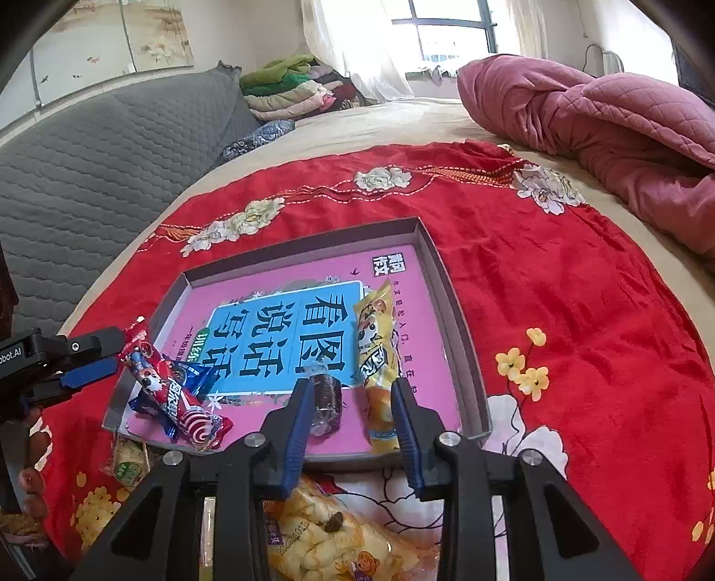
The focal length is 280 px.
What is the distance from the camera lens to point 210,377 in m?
0.204

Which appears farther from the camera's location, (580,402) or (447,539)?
(580,402)

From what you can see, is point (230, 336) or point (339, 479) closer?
point (339, 479)

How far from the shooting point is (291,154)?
0.768m

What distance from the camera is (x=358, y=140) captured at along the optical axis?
730 millimetres

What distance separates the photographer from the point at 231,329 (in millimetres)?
253

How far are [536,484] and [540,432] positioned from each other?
94 millimetres

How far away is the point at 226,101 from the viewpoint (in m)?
1.177

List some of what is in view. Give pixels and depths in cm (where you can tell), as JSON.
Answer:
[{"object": "grey box lid", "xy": [465, 360], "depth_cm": 15.9}, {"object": "grey headboard", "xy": [85, 146]}, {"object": "small green pack", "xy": [126, 465]}, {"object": "pink quilt", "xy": [608, 128]}, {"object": "dark wrapped candy", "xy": [326, 399], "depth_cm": 15.2}, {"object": "long yellow snack pack", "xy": [376, 360], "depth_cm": 15.9}]

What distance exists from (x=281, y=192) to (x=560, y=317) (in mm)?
478

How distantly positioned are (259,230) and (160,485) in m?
0.386

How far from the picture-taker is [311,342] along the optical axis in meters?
0.220

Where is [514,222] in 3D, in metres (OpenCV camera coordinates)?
(0.185, -0.084, 0.289)

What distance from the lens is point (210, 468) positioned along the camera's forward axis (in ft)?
0.207

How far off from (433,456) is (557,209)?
39.2cm

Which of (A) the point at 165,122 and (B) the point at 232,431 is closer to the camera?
(B) the point at 232,431

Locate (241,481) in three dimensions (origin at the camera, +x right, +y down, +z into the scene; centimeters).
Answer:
(-3.0, 4.9, 5.6)

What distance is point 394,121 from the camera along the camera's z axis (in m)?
0.884
